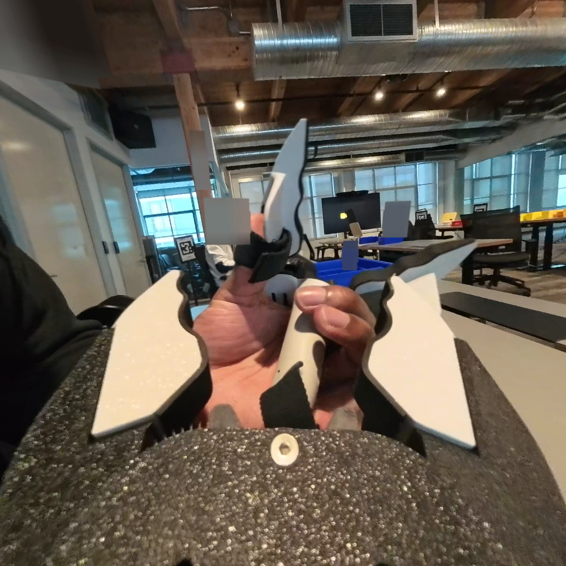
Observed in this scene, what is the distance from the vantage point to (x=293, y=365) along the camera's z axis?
0.411 ft

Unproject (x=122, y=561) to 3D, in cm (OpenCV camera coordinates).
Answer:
(-2.4, 4.2, 3.6)

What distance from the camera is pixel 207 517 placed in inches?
1.57

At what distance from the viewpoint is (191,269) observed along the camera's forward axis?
13.095ft

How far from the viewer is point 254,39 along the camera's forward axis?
83.00 inches

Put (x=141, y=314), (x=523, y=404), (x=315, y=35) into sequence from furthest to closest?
(x=315, y=35) > (x=523, y=404) > (x=141, y=314)

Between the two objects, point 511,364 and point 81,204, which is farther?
point 81,204

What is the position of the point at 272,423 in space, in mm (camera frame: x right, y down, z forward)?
(-5, 63, 106)

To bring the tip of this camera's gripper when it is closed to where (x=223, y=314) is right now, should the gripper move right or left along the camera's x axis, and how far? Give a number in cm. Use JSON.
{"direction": "left", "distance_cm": 4.2}

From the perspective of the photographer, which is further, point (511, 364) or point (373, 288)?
point (511, 364)

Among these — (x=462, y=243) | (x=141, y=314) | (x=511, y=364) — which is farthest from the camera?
(x=511, y=364)

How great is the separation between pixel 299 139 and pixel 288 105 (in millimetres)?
5076

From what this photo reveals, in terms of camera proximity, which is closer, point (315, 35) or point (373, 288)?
point (373, 288)

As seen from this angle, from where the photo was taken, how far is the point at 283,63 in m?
2.302

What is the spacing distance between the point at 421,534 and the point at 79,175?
3.687 m

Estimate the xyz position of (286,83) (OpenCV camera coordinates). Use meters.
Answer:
(0.060, -3.021, 3.591)

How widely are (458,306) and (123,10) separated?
391.4cm

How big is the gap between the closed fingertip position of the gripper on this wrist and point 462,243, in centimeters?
11.9

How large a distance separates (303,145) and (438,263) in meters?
0.118

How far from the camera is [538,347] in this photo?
306 mm

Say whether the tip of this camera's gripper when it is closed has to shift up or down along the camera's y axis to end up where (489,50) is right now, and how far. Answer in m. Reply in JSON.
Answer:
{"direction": "up", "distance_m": 2.452}

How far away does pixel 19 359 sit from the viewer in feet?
0.668

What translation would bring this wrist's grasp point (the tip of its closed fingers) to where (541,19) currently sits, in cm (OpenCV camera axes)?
(265.6, -269.9, 230.0)

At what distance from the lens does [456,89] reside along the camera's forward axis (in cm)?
397.6

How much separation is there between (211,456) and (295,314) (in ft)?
0.347

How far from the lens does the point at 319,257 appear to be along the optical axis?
4857 millimetres

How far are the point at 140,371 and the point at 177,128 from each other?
16.169 feet
